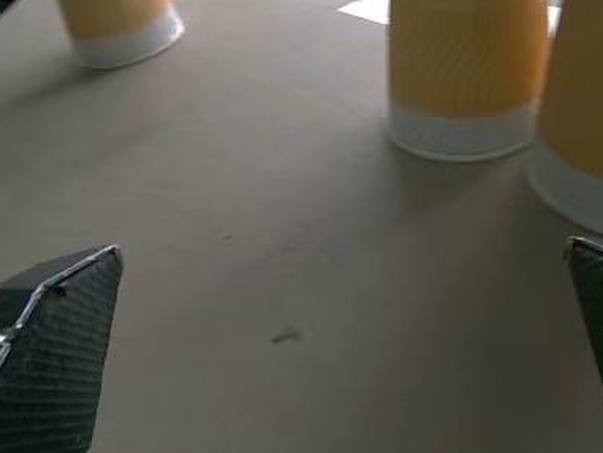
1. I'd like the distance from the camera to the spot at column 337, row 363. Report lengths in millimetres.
About 188 millimeters.
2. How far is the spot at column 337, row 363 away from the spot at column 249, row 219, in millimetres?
About 79 millimeters.
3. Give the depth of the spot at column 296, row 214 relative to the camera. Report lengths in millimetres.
About 244 millimeters.
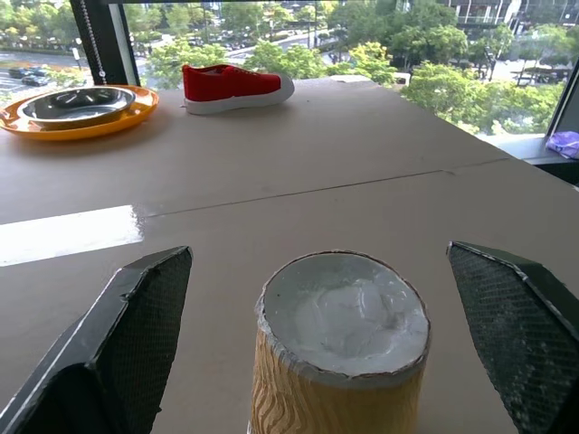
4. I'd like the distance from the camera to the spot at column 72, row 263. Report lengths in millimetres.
About 248 millimeters.
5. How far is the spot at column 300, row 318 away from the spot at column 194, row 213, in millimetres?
About 207 millimeters.
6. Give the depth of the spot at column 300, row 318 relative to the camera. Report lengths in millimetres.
About 110 millimeters.
